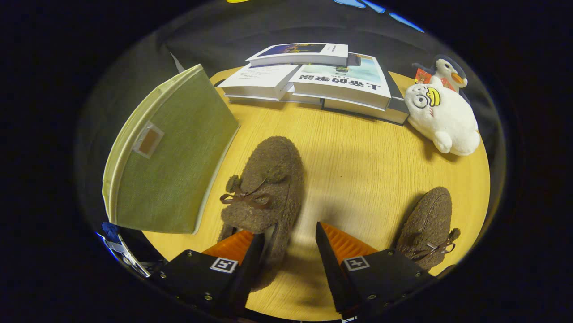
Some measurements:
| depth to the point at column 263, row 100 (centimetres) | 30.9 |
| shallower of the point at column 263, row 176 and the point at column 356, row 159 | point at column 263, row 176 |
| extra depth of the point at column 276, row 101 over the point at column 229, row 249 (centimetres) | 21.5 |
| lens-to-point at column 361, row 258 distance (centimetres) | 6.5 |
| viewer distance to the point at column 361, row 191 (centimetres) | 19.0 |
